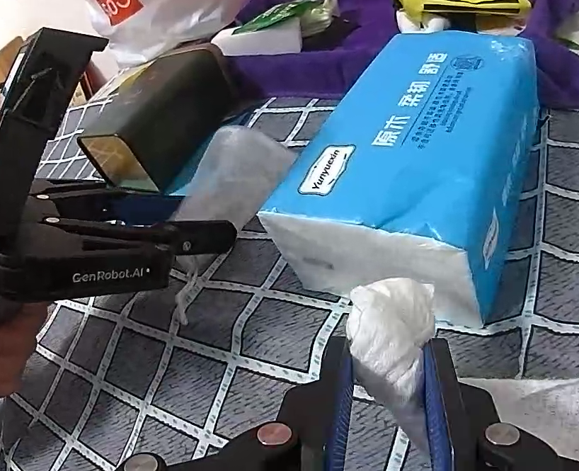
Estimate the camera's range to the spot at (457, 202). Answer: about 0.139 m
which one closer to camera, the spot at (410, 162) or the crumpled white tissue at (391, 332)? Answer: the crumpled white tissue at (391, 332)
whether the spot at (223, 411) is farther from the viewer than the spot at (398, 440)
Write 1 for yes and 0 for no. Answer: 1
